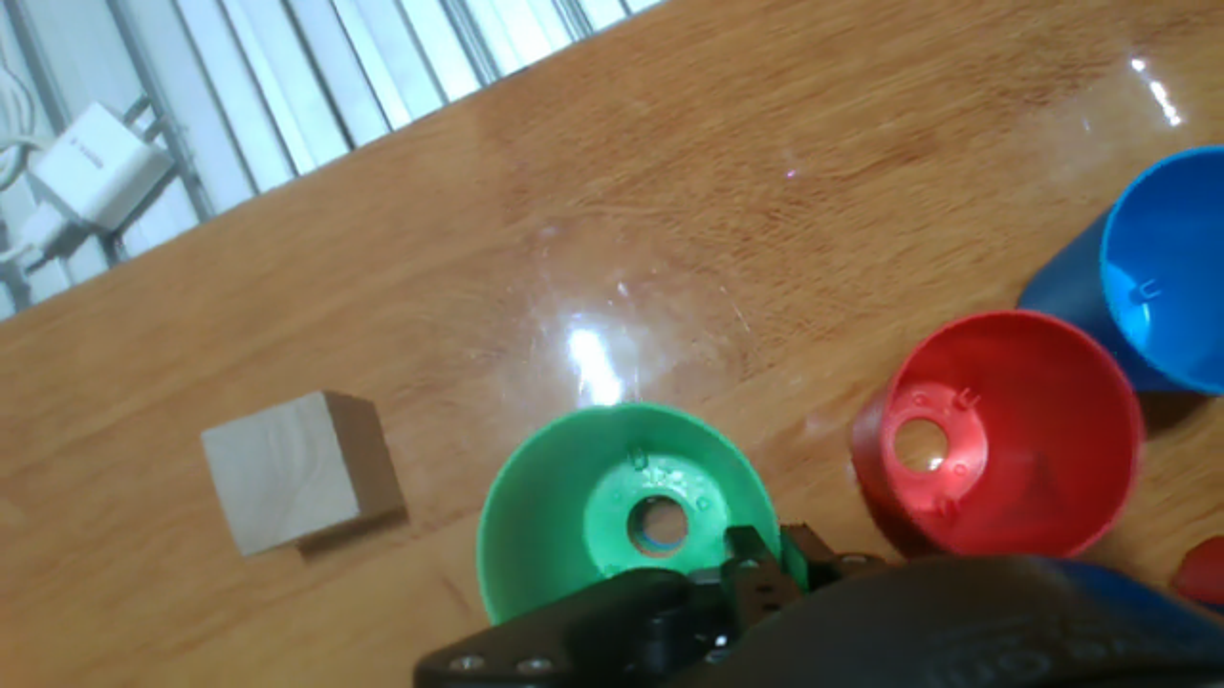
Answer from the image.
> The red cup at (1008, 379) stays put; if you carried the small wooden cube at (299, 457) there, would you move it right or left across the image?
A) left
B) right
B
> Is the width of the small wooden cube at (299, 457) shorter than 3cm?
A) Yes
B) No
B
